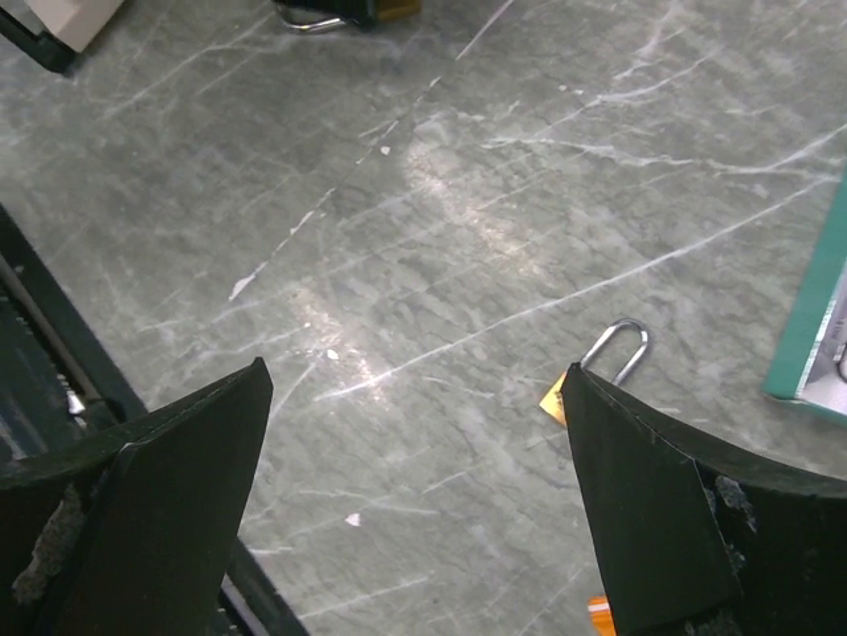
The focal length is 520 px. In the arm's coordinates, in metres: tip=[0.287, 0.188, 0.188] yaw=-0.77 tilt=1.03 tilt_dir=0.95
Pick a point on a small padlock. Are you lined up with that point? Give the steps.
Small padlock: at (551, 403)
Going straight down, the gripper lands at: (497, 383)
Gap right in the picture ~ 0.032 m
Gap up in the picture ~ -0.012 m
Picture right, in the arm's axes = (cos(yaw), sin(yaw)) = (cos(-0.77), sin(-0.77)) = (0.718, -0.696)
Picture up, in the arm's axes = (-sin(yaw), cos(yaw)) = (0.696, 0.718)
Move = gap right * picture right + gap up * picture up = 0.032 * (0.718, -0.696) + (-0.012) * (0.696, 0.718) = (0.015, -0.031) m
Goal = tip + move = (0.287, 0.188) + (0.015, -0.031) = (0.302, 0.157) m
Distance to move = sqrt(0.015**2 + (-0.031)**2) = 0.034 m
Lined up (within 0.02 m)? 0.034 >= 0.02, so no
